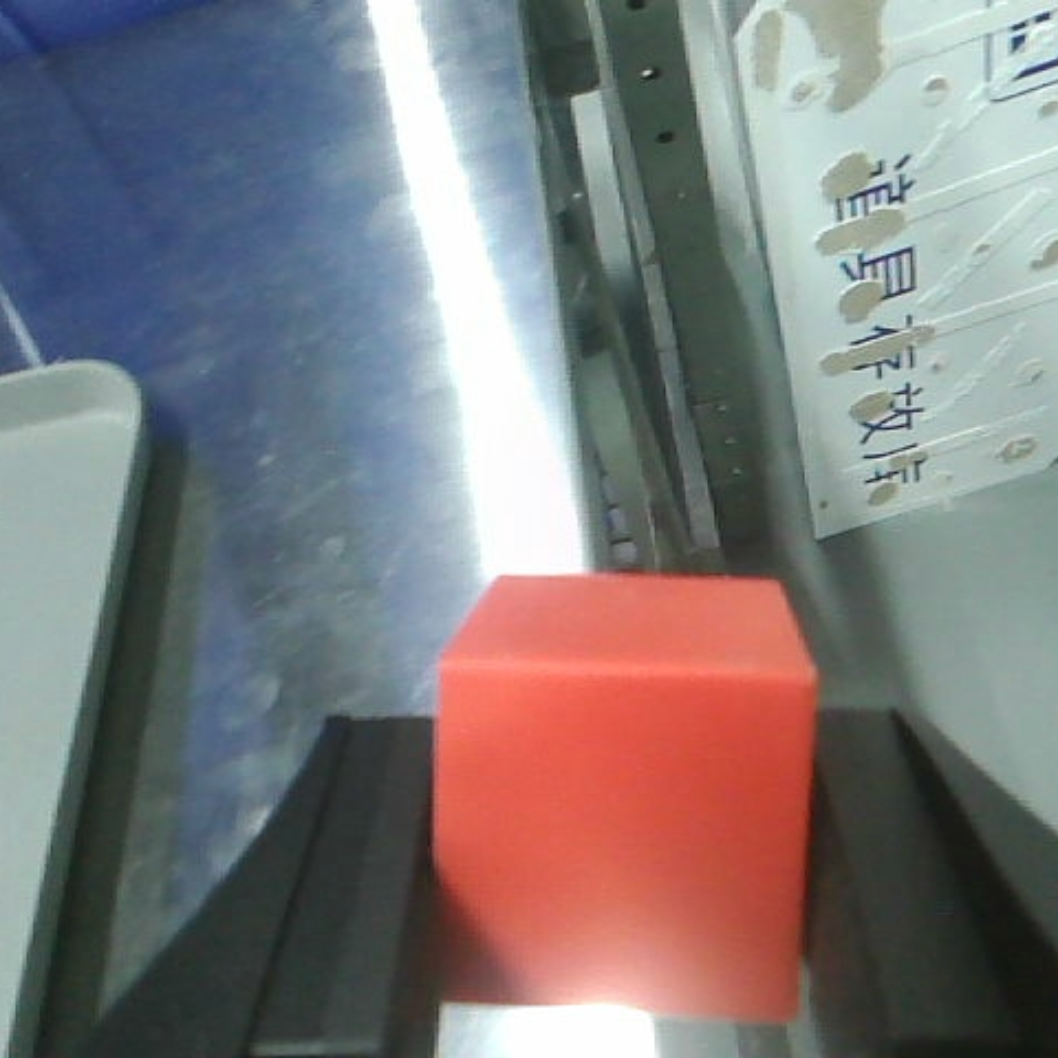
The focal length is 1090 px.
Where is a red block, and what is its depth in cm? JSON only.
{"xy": [627, 717], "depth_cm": 9.4}
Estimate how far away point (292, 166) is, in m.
0.424
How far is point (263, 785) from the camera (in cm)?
26.7
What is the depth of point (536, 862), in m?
0.097
